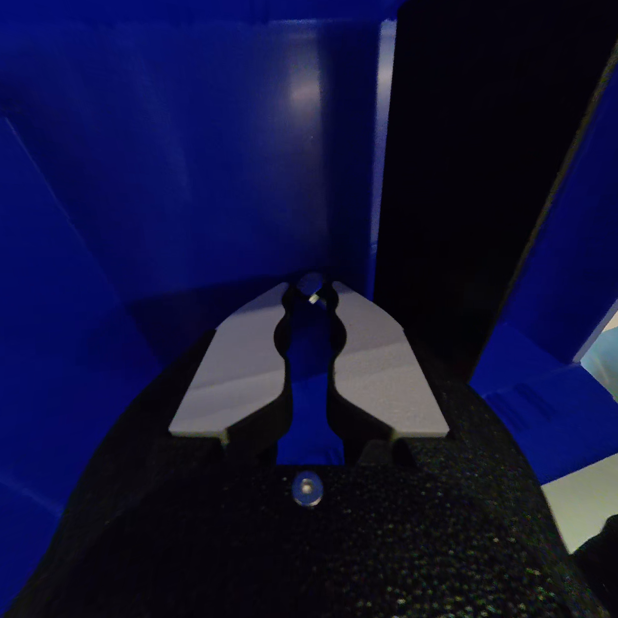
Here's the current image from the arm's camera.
**Question:** I'm checking: the spot at (558, 431) further than 10 centimeters from the camera? Answer yes or no.
**Answer:** yes

**Question:** Tell me if the spot at (70, 324) is beyond 4 centimeters from the camera. Answer yes or no.
**Answer:** yes

**Question:** Going by depth from the camera, is the spot at (448, 603) the nearer one relative to the spot at (602, 437)? Answer yes or no.
**Answer:** yes

**Question:** Am I right that the spot at (299, 382) is closer to the camera than the spot at (333, 360), or not? Answer yes or no.
**Answer:** no

**Question:** Tell me if the spot at (518, 281) is nearer to the camera than 9 centimeters. Answer yes or no.
**Answer:** no

